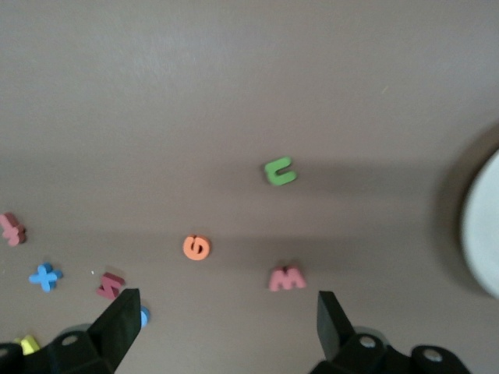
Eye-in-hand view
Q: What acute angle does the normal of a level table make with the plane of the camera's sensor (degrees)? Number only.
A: 77
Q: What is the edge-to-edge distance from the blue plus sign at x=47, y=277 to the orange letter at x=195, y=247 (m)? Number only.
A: 0.136
